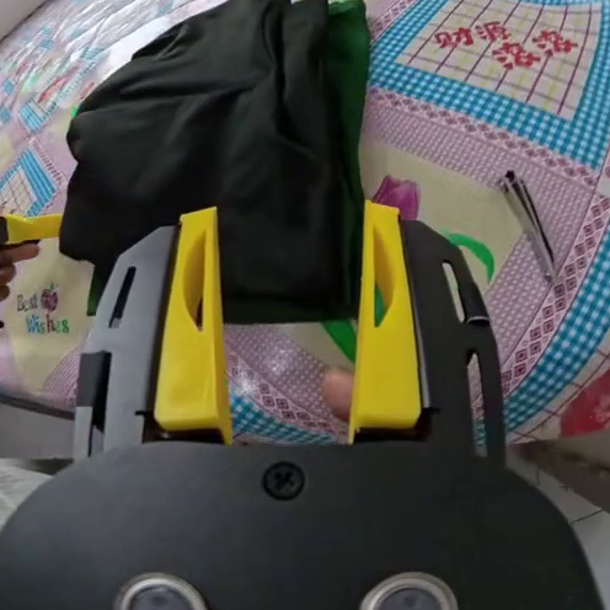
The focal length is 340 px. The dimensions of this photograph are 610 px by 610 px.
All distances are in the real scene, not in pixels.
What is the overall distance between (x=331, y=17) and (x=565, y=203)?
412mm

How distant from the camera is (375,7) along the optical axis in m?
0.406

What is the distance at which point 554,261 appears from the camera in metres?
0.276

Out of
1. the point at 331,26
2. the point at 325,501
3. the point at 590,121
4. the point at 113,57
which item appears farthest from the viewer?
the point at 113,57

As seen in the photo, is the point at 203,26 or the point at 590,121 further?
the point at 203,26

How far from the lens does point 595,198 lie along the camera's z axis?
0.268 m

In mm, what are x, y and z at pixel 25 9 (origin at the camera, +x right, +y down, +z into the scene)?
(-1981, -1888, 1271)

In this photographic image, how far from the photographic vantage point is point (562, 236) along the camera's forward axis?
27.6cm

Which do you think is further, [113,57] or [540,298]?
[113,57]

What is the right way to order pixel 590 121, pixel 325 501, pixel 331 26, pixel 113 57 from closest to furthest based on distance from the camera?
1. pixel 325 501
2. pixel 590 121
3. pixel 331 26
4. pixel 113 57

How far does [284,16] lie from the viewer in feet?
1.255

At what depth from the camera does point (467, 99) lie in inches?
12.90

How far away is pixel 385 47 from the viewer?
37.8 cm

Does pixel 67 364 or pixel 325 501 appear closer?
pixel 325 501

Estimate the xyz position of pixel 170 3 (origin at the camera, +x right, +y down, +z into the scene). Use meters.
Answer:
(-0.376, -0.802, 0.651)

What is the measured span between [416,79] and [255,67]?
21.0 centimetres

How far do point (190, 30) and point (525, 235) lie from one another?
23.46 inches

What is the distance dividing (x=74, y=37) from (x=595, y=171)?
1540 millimetres

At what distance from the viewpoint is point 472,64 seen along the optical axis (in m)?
0.334

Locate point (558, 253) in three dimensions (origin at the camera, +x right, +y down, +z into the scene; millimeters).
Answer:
(241, -35, 276)

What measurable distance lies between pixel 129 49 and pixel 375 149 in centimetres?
74.9

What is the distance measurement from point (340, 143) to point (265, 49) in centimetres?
18.1

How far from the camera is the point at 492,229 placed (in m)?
0.301
